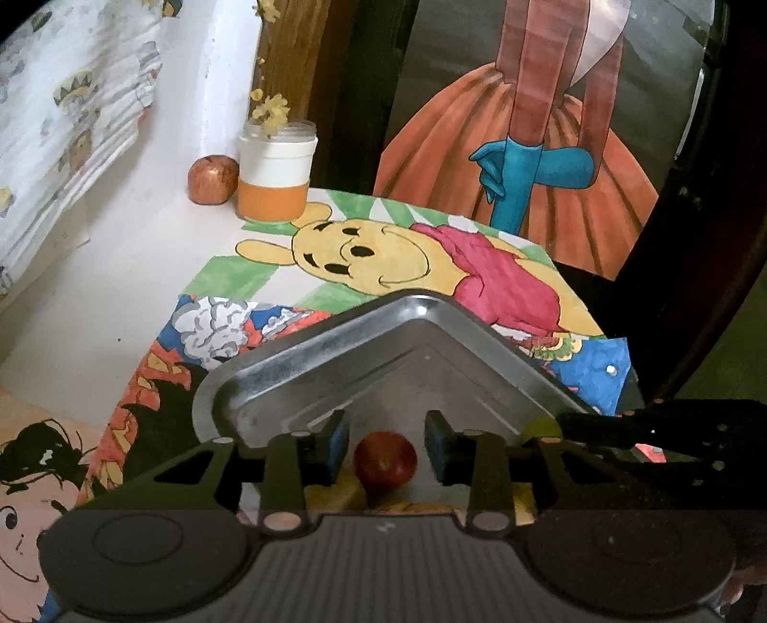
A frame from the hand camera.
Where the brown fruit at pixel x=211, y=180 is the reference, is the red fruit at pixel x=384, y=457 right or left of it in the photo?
right
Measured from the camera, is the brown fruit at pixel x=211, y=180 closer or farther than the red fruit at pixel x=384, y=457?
farther
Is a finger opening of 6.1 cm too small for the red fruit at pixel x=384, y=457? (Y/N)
N
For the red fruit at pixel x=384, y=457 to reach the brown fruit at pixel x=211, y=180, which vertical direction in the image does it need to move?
up
